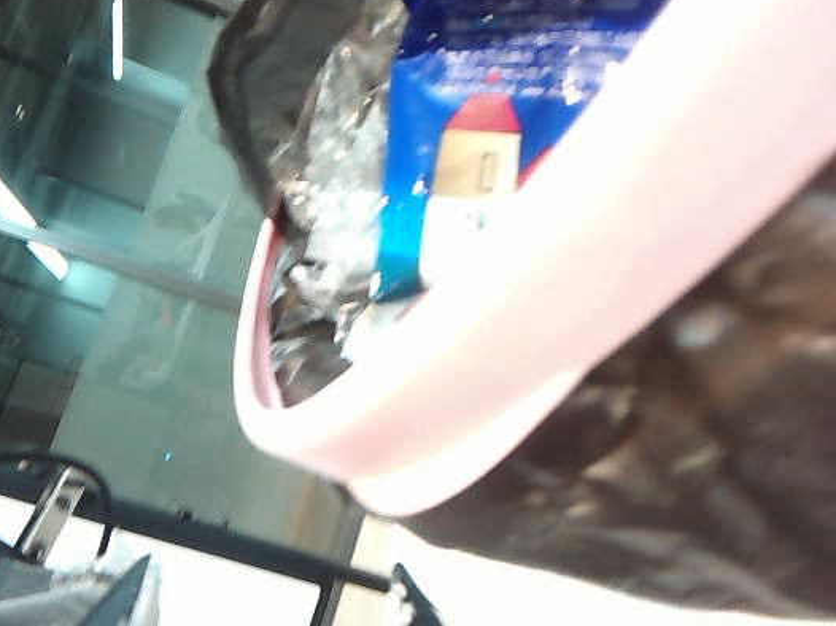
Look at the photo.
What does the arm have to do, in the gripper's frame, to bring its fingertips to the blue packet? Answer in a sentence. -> The displacement from the fingertips to the blue packet in the end-effector frame is 4.0 cm right, 5.9 cm up and 6.2 cm forward.
